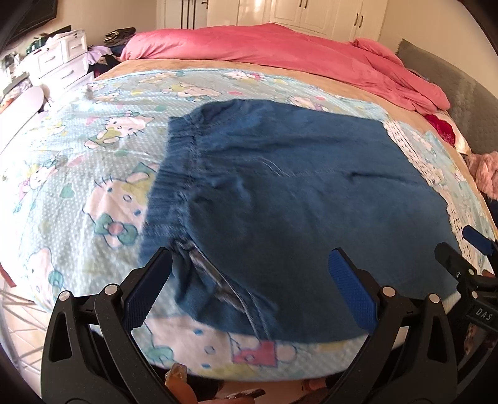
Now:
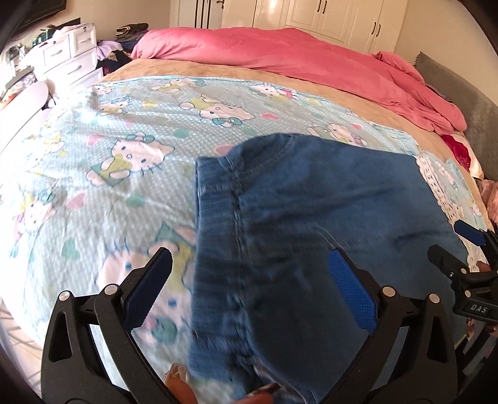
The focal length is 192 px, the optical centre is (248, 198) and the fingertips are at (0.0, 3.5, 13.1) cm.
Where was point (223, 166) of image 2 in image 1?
[187, 120]
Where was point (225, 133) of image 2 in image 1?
[195, 105]
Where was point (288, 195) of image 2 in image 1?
[238, 137]
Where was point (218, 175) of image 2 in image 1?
[182, 126]
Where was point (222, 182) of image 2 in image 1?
[185, 130]
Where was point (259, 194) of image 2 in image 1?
[213, 135]
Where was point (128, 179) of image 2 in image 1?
[117, 142]
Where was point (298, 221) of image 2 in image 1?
[245, 153]
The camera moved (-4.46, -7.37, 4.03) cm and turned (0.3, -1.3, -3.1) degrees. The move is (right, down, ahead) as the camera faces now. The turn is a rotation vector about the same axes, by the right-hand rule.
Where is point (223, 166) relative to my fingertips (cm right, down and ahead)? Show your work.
In image 1: (187, 120)
Lens distortion: too large to triangulate
Depth by eye ~ 19.3 cm
Right of the camera = (x - centre x) * depth / focal length = (223 - 248) * 19.3 / 192 = -2.5 cm
Down from the camera = (y - centre y) * depth / focal length = (166 - 198) * 19.3 / 192 = -3.2 cm
Offset = (right, down, depth) - fingertips = (-2.5, -3.2, 19.3) - (0.0, 3.5, 13.1) = (-2.5, -6.7, 6.2) cm
Between the fingers? no
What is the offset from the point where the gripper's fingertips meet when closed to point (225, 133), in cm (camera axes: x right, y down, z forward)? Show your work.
In image 1: (195, 105)
Lens distortion: too large to triangulate
Depth by eye ~ 26.8 cm
Right of the camera ~ -3.4 cm
Down from the camera ~ -9.5 cm
Offset = (right, down, depth) - fingertips = (-3.4, -9.5, 26.8) - (0.0, 3.5, 13.1) = (-3.4, -13.0, 13.7) cm
Between the fingers? no
